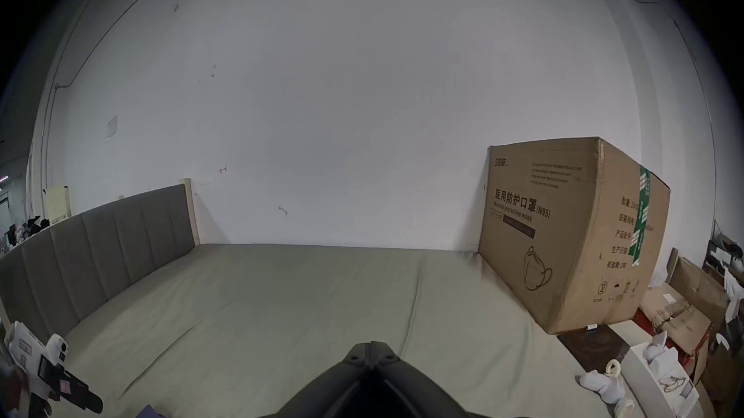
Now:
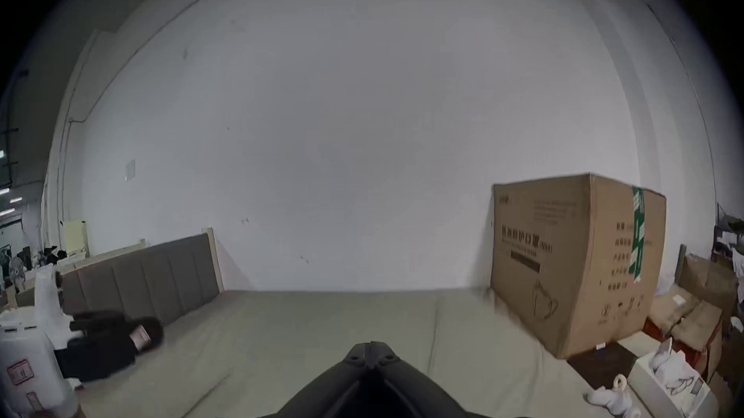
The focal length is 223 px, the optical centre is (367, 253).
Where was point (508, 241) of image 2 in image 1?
[501, 204]
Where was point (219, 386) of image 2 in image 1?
[180, 341]
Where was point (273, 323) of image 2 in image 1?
[245, 276]
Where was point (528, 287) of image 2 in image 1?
[519, 255]
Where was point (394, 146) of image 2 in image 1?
[386, 95]
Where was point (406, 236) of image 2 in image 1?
[392, 191]
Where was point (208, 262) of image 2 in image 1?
[184, 214]
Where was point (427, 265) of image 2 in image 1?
[412, 223]
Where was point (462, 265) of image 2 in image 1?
[450, 227]
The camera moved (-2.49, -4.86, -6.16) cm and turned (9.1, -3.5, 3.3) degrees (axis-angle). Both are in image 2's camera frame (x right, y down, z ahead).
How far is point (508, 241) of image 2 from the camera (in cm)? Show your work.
Match in image 1: (501, 204)
Lens distortion: too large to triangulate
Depth ≈ 81.3 cm
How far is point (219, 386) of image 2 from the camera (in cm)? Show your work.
Match in image 1: (180, 341)
Lens distortion: too large to triangulate
Depth ≈ 42.9 cm
